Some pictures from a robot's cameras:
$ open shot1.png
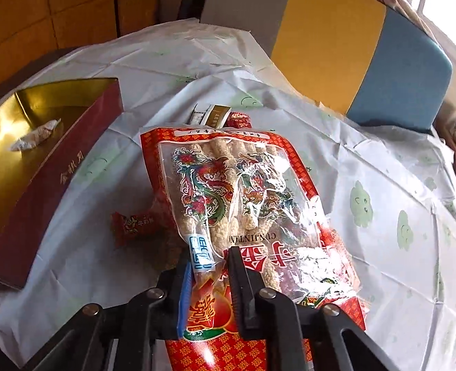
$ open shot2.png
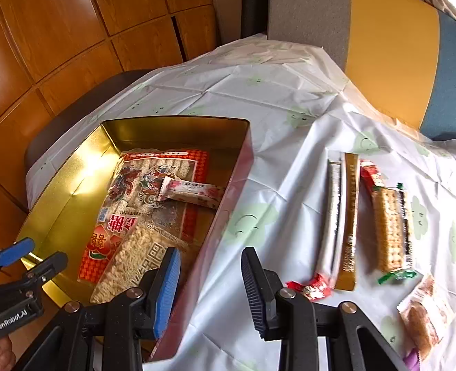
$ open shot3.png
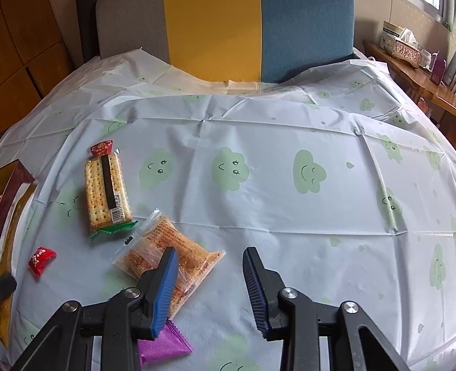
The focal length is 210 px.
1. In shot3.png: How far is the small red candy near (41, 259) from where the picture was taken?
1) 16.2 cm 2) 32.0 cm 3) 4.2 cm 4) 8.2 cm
1)
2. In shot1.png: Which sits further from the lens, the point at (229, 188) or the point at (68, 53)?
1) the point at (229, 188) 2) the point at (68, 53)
2)
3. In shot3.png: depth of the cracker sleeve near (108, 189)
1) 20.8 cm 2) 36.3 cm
1)
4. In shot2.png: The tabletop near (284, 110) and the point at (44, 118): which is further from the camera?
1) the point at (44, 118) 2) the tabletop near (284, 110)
1)
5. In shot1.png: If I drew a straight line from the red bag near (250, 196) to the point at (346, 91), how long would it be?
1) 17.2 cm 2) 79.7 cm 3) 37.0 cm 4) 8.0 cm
2)
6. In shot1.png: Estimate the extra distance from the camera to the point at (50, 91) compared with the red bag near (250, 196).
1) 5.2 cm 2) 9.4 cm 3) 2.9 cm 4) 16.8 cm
2)
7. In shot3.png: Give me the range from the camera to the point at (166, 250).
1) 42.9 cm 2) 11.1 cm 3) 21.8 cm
2)
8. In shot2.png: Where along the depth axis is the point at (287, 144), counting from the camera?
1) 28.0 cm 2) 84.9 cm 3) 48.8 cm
1)
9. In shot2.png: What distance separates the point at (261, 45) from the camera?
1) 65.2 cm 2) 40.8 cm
1)
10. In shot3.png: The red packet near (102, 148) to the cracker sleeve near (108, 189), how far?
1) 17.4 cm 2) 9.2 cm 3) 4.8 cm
2)
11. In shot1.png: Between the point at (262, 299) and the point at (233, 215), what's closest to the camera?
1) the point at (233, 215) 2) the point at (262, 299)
2)
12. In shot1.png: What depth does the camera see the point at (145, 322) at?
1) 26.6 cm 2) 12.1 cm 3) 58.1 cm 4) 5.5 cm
4)
